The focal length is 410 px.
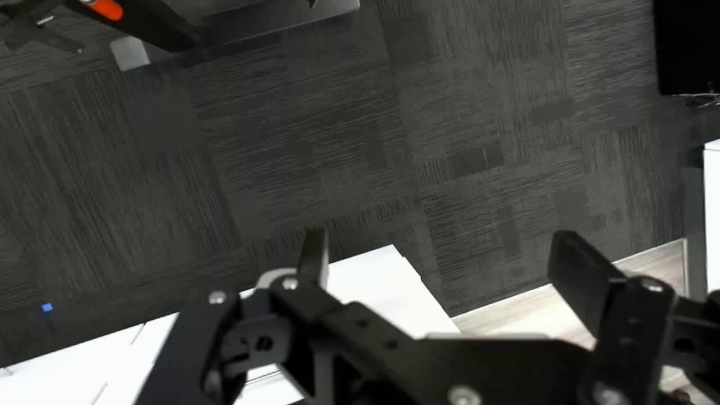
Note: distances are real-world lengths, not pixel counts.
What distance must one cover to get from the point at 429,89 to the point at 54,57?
1.105m

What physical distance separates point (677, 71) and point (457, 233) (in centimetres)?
95.6

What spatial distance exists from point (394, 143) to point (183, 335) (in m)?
1.329

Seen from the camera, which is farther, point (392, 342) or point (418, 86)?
point (418, 86)

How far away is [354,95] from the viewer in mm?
1332

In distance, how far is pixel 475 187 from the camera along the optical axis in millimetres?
1484

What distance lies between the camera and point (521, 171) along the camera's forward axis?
1.503 metres

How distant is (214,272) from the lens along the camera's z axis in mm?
1384

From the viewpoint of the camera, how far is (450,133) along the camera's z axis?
1.420 meters

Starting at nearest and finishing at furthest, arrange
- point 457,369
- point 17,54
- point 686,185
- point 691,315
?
1. point 457,369
2. point 691,315
3. point 17,54
4. point 686,185

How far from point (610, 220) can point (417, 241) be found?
785mm

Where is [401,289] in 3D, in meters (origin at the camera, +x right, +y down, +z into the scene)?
(0.100, 0.212, 1.028)

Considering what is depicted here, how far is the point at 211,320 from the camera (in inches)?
3.88

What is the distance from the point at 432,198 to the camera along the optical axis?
1464 mm

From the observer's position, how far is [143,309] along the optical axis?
1371mm

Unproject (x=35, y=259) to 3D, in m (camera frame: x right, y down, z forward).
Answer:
(-1.006, 0.169, 1.273)

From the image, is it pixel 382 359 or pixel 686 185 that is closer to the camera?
pixel 382 359

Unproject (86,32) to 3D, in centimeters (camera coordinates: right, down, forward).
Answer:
(-77.1, -48.0, 115.6)

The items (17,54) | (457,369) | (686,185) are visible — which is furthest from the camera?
(686,185)

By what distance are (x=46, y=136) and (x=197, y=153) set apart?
1.351ft

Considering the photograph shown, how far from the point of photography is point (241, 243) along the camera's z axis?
137.8cm

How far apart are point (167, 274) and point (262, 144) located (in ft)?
1.752
